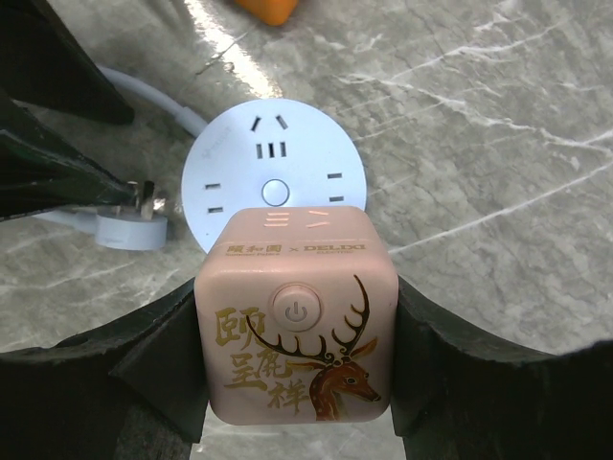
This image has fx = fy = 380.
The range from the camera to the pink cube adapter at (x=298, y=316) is 4.0 inches.
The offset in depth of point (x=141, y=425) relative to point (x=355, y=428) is -7.0 inches.
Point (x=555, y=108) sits 9.5 inches from the camera.
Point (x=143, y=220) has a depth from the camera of 7.9 inches.
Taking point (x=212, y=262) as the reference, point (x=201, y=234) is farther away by 4.0 inches.
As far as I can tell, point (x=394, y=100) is 9.1 inches from the camera.
